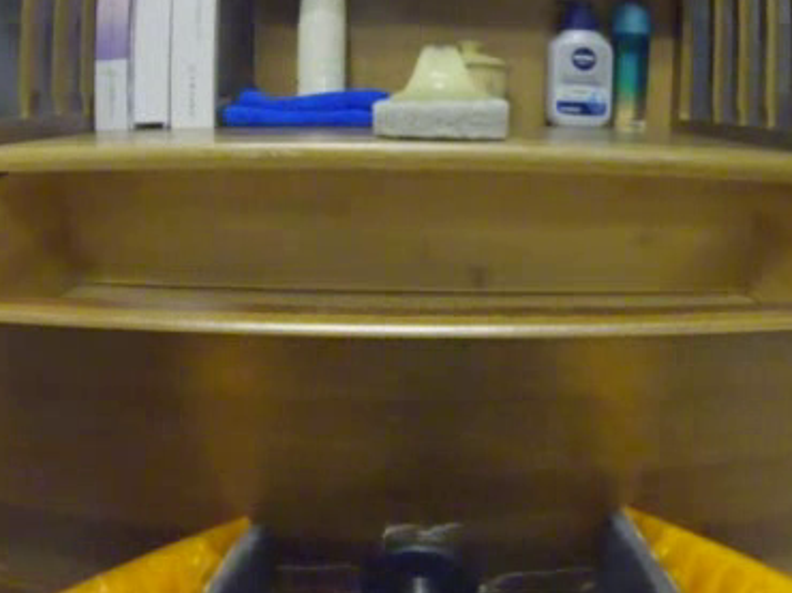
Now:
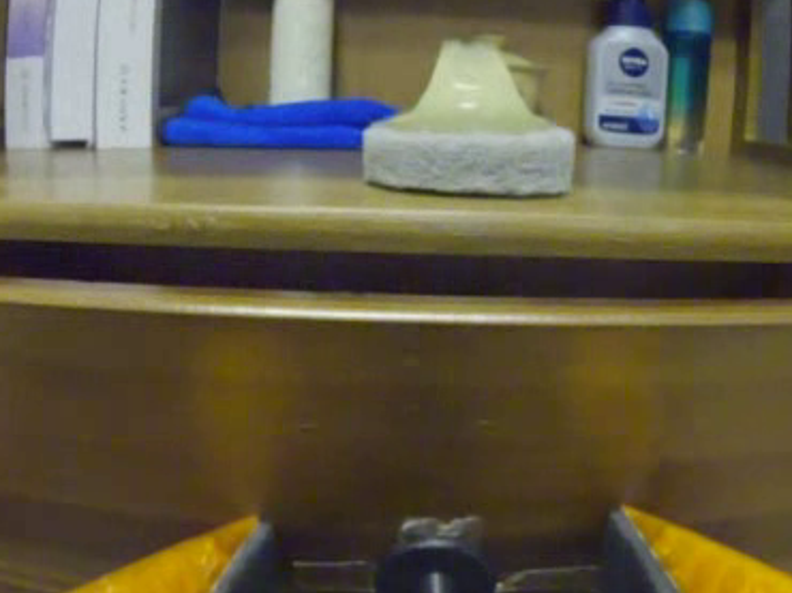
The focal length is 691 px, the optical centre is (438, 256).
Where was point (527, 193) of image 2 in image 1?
[475, 139]
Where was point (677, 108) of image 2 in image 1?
[622, 94]
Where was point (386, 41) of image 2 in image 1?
[388, 47]
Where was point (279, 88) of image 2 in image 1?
[305, 83]
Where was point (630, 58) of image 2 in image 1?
[581, 56]
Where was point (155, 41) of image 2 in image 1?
[215, 48]
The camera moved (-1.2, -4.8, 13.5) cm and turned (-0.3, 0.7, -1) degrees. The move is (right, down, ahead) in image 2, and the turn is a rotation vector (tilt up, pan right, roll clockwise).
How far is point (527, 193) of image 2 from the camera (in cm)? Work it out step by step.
Same point in image 1: (475, 139)
Lens distortion: too large to triangulate
Depth ≈ 22.2 cm
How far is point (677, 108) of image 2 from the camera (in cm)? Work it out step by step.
Same point in image 1: (622, 94)
Lens distortion: too large to triangulate
Depth ≈ 51.1 cm
